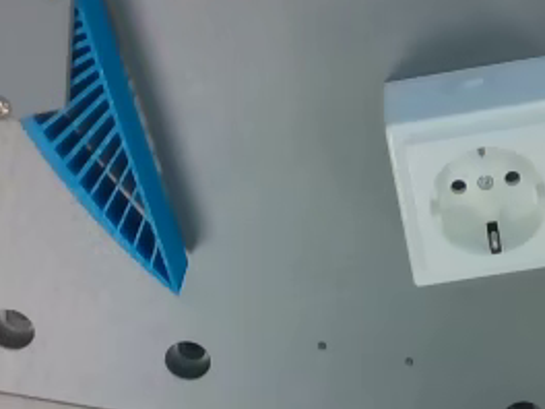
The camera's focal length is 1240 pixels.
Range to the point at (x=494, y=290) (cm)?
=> 48.3 cm.
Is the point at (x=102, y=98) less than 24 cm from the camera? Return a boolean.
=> False
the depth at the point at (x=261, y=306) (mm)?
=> 497 mm.
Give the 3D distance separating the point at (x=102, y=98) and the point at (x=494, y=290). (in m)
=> 0.165 m.
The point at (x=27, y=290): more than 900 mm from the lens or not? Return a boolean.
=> False
